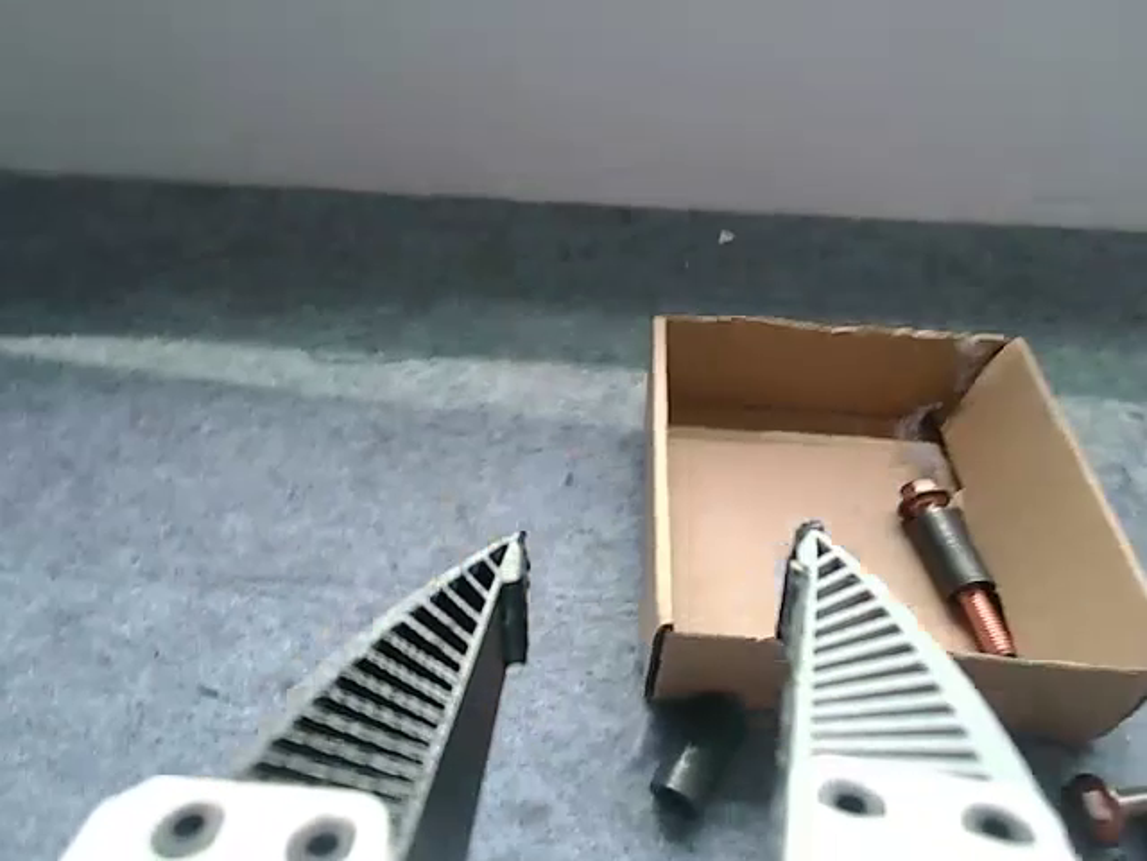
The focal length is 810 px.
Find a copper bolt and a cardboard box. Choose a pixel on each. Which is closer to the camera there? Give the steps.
Copper bolt: pixel (922, 494), depth ≈ 31.5 cm
Cardboard box: pixel (785, 422), depth ≈ 36.4 cm
Compare the depths: 31.5 < 36.4
Closer: copper bolt
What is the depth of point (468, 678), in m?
0.100
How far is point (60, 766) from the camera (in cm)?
25.7
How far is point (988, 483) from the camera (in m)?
0.320
